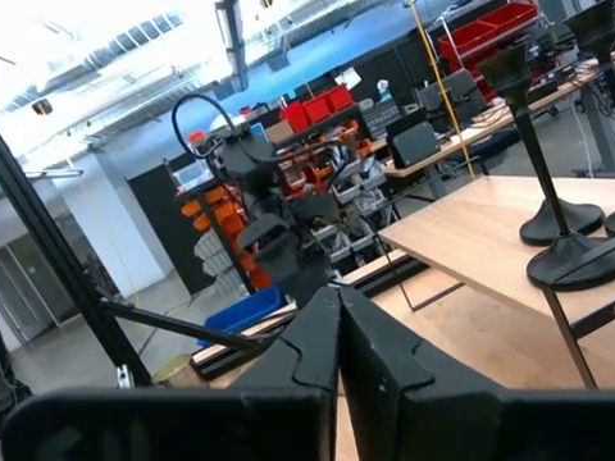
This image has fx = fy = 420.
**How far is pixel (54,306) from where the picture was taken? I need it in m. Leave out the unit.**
4.65

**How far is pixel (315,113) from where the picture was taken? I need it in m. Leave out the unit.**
2.39

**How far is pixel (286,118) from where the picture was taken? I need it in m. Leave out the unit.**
2.38

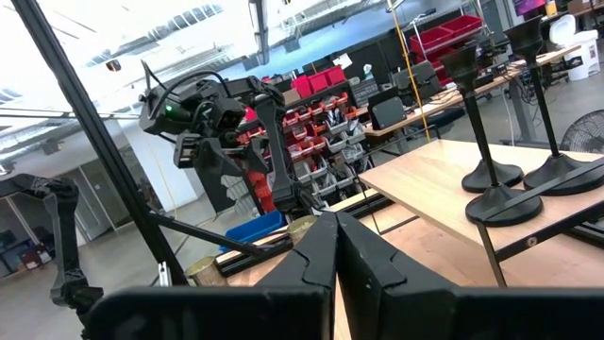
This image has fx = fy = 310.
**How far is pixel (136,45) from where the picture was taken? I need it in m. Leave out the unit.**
3.82

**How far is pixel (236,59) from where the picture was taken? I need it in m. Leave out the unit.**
4.67

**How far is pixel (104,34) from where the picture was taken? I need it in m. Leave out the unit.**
3.47

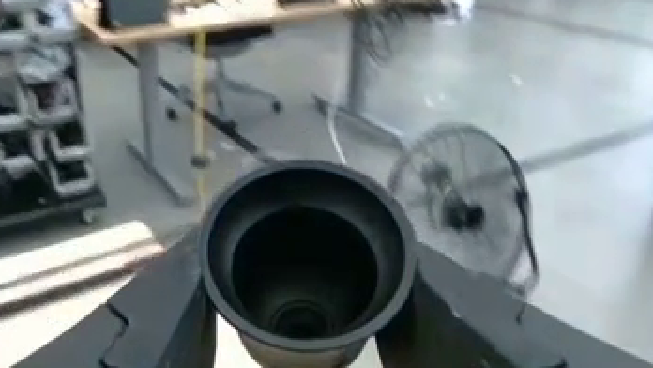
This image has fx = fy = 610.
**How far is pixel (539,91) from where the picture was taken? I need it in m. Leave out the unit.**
3.91

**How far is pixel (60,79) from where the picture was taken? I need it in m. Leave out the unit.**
2.11

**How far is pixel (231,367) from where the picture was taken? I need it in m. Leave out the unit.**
0.45

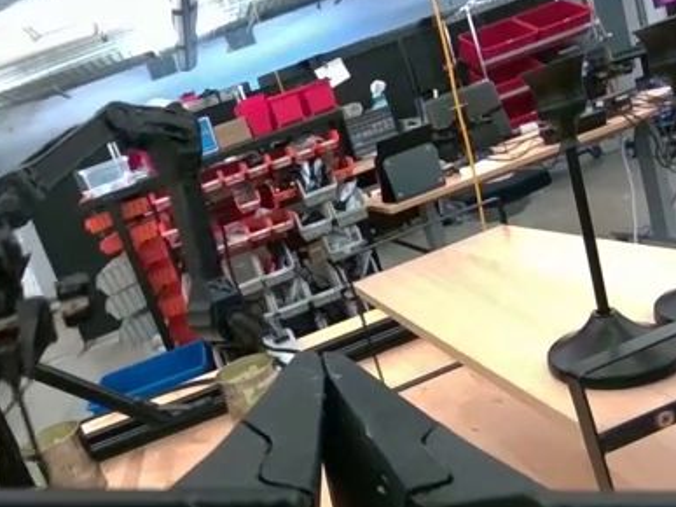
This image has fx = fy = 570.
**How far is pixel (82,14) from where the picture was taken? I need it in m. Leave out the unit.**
4.09

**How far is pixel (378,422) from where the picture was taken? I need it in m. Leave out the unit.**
0.07

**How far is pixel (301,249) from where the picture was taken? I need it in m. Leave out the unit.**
2.54

